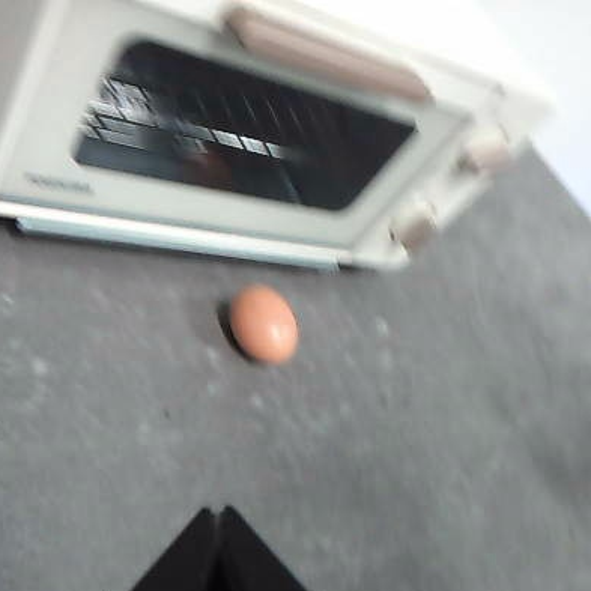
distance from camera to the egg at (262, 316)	0.466 metres
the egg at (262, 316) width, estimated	0.044 metres
